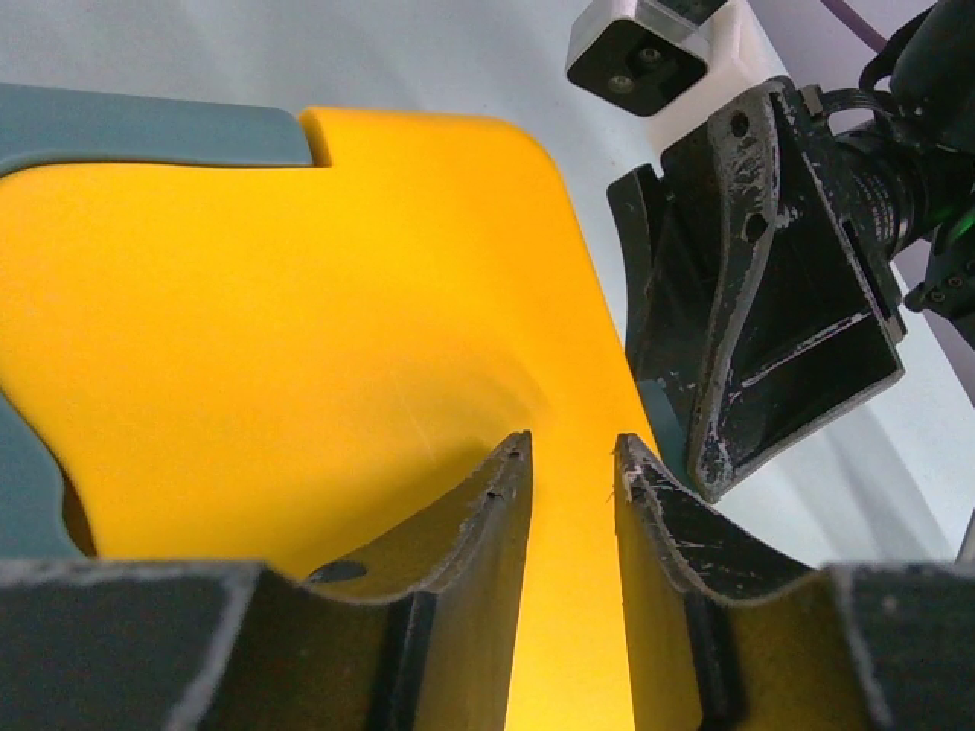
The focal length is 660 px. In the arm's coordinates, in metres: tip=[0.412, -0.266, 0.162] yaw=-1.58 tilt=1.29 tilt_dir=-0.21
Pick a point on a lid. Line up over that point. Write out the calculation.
Lid: pixel (271, 335)
Going straight down, the gripper lands at: (536, 459)
Offset right in the picture: about -0.063 m
Offset up in the picture: about 0.015 m
Picture right, in the arm's axes = (cos(yaw), sin(yaw)) = (cos(-1.58), sin(-1.58)) = (-0.009, -1.000)
Picture up, in the arm's axes = (-sin(yaw), cos(yaw)) = (1.000, -0.009)
Move = offset right * picture right + offset up * picture up = -0.063 * (-0.009, -1.000) + 0.015 * (1.000, -0.009) = (0.016, 0.063) m
Target = tip + move = (0.412, -0.266) + (0.016, 0.063) = (0.428, -0.203) m
Length of the move = sqrt(0.016^2 + 0.063^2) = 0.065 m
Lined up before moving (within 0.02 m)? 0.065 >= 0.02, so no
